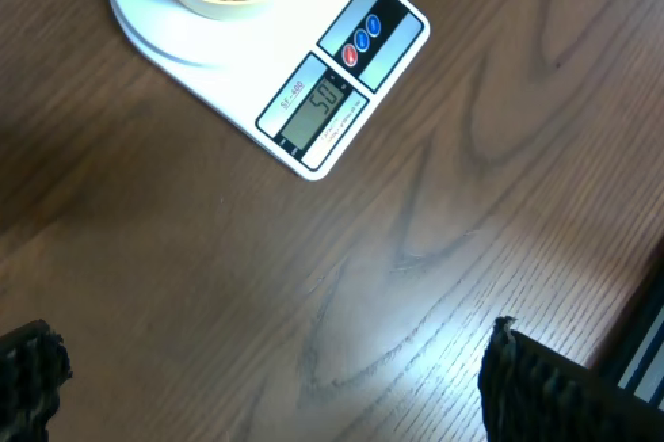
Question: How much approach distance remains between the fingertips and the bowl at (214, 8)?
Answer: Approx. 21.4 centimeters

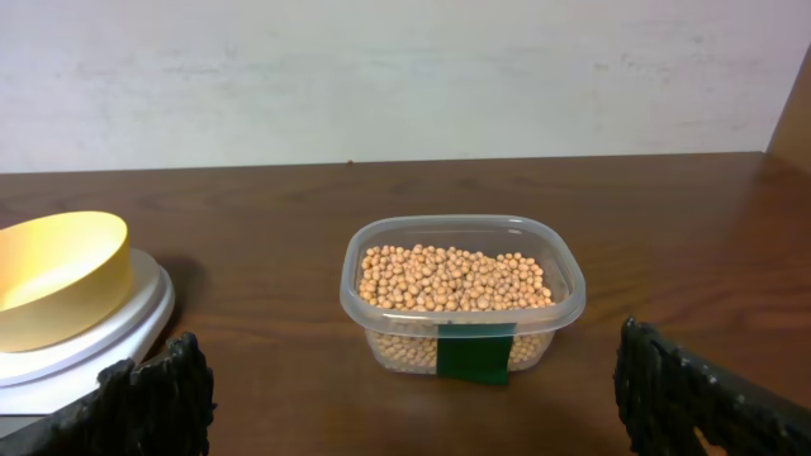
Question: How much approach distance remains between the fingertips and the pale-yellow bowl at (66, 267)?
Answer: Approx. 21.2 centimeters

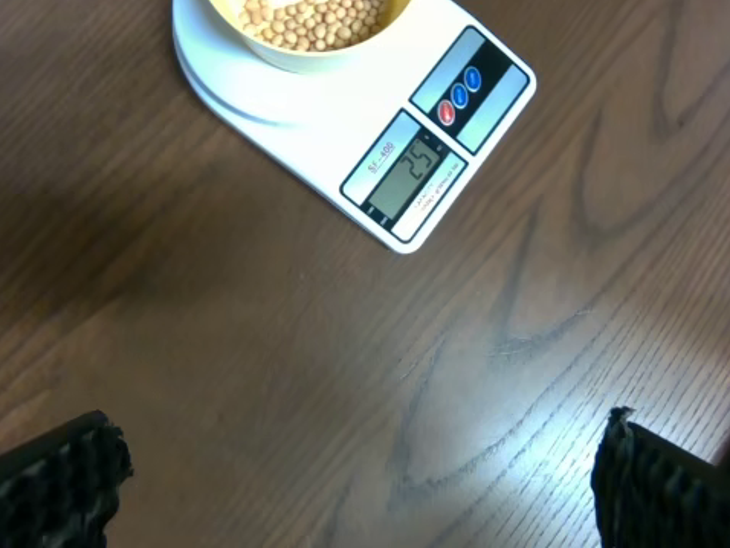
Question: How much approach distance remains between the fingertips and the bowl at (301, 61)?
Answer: Approx. 21.1 centimeters

